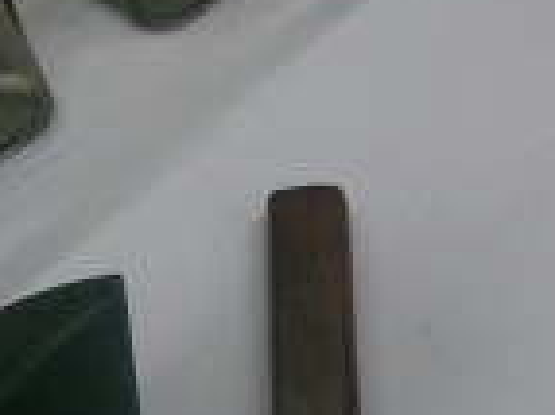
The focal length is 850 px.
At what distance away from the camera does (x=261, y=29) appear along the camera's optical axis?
222mm

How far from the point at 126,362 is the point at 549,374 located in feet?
0.30

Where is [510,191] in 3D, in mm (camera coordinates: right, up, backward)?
(51, 3, -179)

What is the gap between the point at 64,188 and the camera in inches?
7.65

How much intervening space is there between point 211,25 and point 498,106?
77 millimetres

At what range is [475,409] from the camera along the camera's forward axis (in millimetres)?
148

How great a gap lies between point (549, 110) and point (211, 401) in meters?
0.10

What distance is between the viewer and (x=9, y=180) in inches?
7.78

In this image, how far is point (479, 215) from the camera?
0.578 ft

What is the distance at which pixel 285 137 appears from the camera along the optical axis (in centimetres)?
19.7

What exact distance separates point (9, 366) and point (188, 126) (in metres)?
0.13

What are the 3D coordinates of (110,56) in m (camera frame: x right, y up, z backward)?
(-0.039, 0.037, -0.221)

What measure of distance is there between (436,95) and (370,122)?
0.02 m

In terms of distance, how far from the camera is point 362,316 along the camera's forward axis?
164mm

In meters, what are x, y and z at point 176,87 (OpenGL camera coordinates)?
(-0.023, 0.028, -0.212)

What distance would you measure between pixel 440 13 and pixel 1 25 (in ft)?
0.34

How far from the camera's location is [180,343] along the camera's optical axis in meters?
0.17

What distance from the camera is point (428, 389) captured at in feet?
0.50
